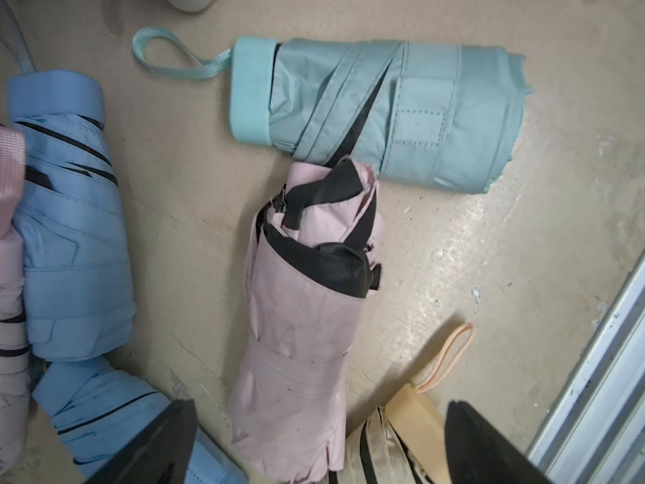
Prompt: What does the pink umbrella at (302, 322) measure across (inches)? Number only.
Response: 2.3

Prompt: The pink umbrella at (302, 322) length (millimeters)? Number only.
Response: 165

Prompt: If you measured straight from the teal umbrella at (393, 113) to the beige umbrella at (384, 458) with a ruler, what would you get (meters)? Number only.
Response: 0.189

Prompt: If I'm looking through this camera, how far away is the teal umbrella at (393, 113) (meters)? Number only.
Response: 0.149

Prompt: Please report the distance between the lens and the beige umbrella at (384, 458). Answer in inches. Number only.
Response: 7.1

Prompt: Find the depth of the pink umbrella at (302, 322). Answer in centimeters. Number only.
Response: 14.0

